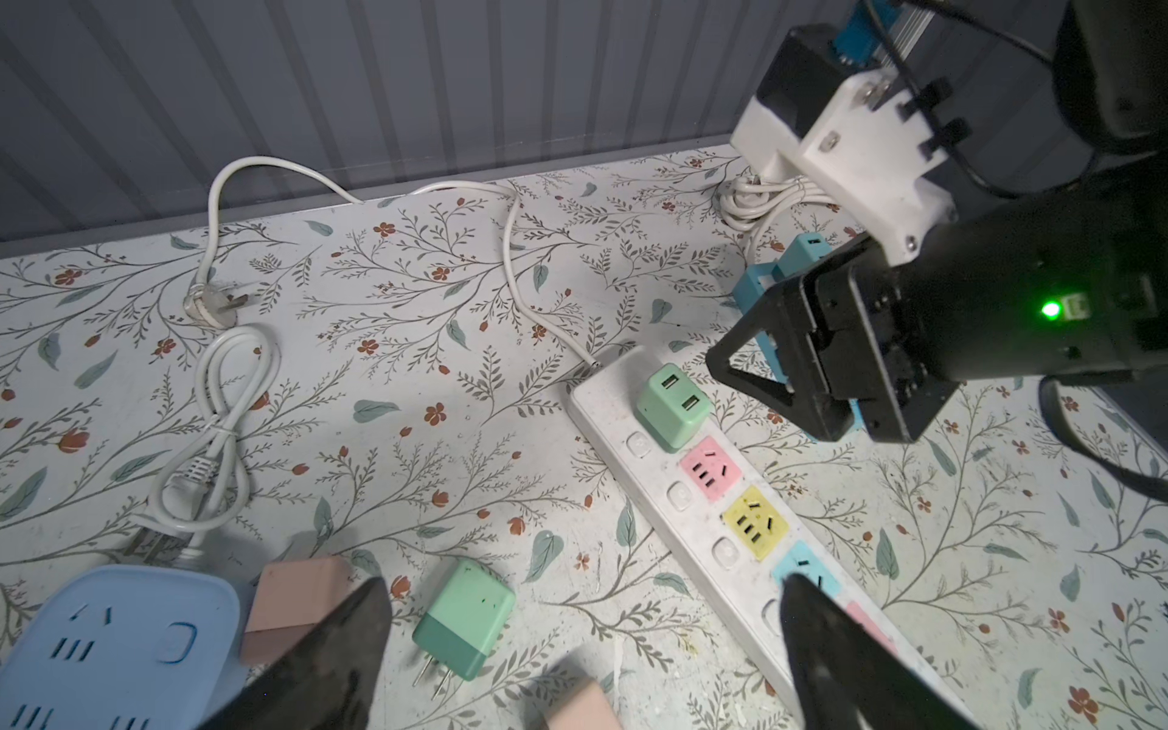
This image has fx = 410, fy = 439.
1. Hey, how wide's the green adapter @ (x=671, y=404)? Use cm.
About 4.0 centimeters
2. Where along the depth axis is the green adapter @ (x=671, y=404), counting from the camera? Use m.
About 0.254 meters
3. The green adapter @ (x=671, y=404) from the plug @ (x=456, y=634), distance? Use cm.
About 17.2 centimeters
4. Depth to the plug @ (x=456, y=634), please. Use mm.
About 225 millimeters
